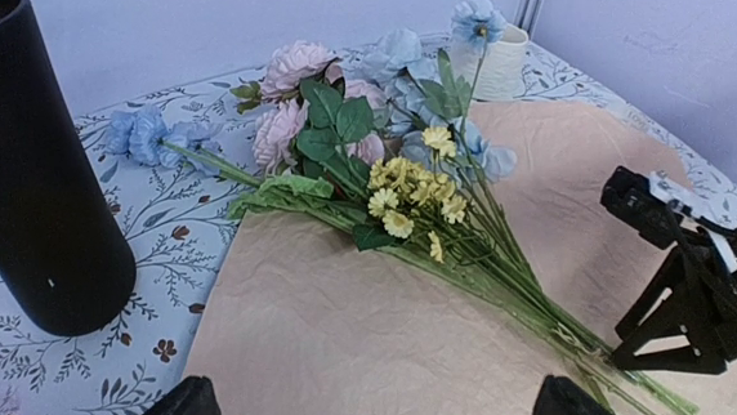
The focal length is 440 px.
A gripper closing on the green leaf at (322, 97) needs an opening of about 1.1in.
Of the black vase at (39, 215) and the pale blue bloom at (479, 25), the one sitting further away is the pale blue bloom.
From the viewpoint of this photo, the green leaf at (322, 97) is 13.9in away.
